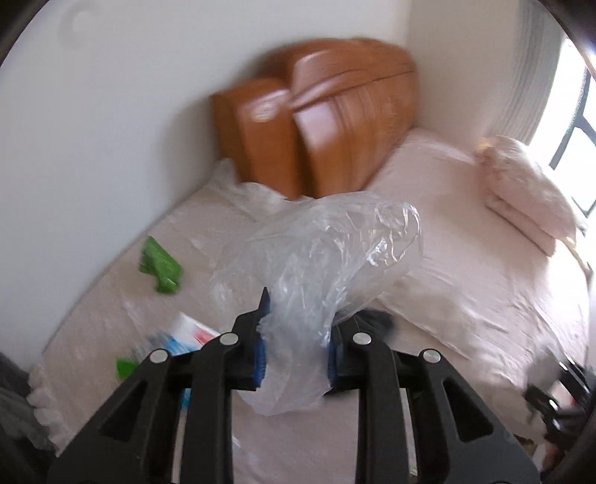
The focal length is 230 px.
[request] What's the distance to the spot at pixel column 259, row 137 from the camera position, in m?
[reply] 0.389 meters
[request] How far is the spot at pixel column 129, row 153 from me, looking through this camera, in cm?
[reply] 29.4 centimeters
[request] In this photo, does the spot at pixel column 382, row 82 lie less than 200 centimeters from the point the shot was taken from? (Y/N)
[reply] Y
